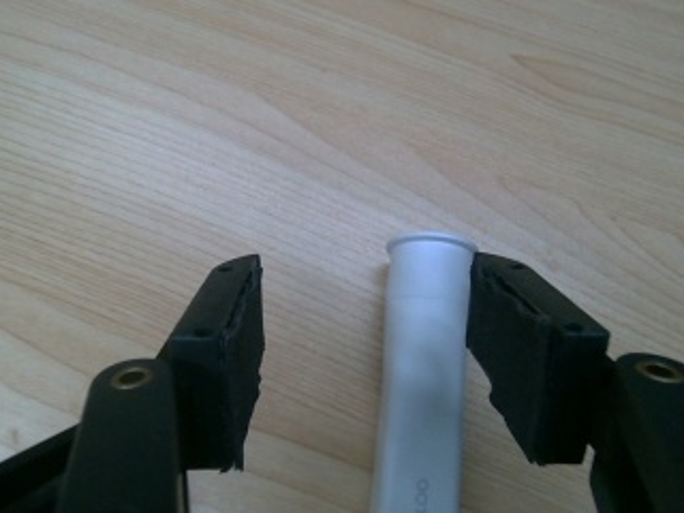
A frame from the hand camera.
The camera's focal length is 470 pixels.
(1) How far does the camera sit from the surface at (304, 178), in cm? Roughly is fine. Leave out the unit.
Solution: 16
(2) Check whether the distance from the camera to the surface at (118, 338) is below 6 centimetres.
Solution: No
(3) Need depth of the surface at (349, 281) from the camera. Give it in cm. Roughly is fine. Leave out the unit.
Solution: 15
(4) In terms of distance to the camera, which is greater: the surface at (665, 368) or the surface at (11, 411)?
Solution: surface at (11, 411)
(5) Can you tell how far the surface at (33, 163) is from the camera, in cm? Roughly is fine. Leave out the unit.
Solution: 16
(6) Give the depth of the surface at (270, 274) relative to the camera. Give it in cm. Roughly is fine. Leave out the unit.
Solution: 15
